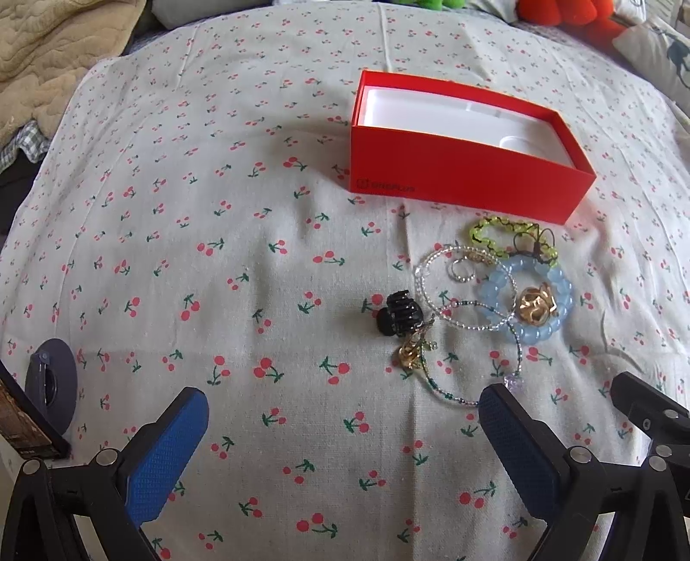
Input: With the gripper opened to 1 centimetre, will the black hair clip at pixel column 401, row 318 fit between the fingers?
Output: No.
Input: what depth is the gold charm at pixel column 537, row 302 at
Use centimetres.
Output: About 17.4 centimetres.
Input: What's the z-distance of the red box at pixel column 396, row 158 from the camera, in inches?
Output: About 7.5 inches.
